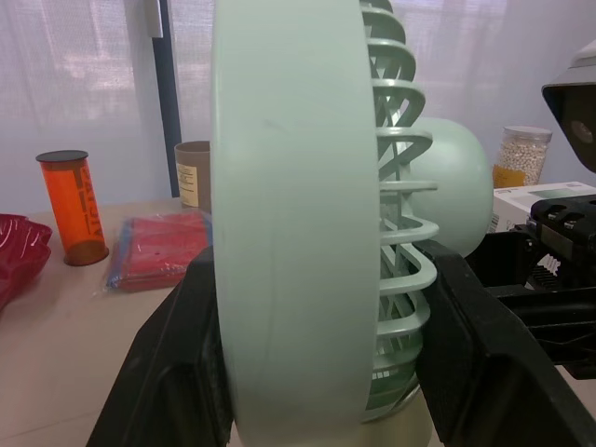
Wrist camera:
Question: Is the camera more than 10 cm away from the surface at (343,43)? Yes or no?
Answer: no

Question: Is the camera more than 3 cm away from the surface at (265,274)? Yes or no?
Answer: yes

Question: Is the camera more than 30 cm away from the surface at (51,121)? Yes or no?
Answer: yes

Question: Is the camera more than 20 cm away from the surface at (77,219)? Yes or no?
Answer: yes

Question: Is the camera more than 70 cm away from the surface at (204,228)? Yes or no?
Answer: no

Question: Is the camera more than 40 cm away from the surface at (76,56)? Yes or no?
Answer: yes

